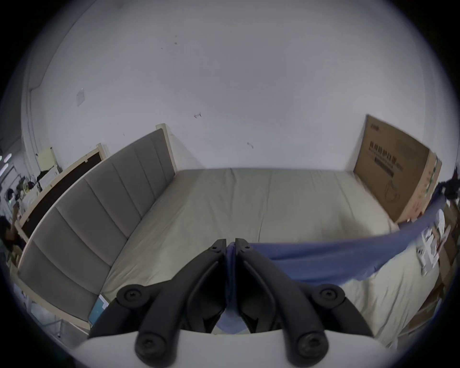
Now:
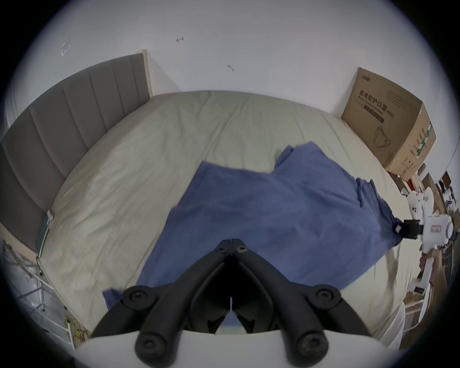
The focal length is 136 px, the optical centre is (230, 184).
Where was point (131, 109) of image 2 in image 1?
[160, 190]
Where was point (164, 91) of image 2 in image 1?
[188, 166]
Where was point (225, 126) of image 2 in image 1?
[257, 233]
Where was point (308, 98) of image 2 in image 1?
[323, 161]
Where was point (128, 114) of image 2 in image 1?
[158, 197]
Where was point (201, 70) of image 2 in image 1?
[221, 148]
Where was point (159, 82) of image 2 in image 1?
[182, 157]
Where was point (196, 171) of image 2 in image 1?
hidden
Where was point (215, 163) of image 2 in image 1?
hidden
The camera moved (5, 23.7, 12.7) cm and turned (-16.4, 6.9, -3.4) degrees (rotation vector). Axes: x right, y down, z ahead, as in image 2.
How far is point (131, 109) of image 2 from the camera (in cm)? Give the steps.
In image 1: (160, 190)
Lens distortion: too large to triangulate
Depth by eye ≈ 58.8 cm
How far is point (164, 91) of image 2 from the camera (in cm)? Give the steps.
In image 1: (188, 166)
Lens distortion: too large to triangulate
Depth by eye ≈ 76.8 cm
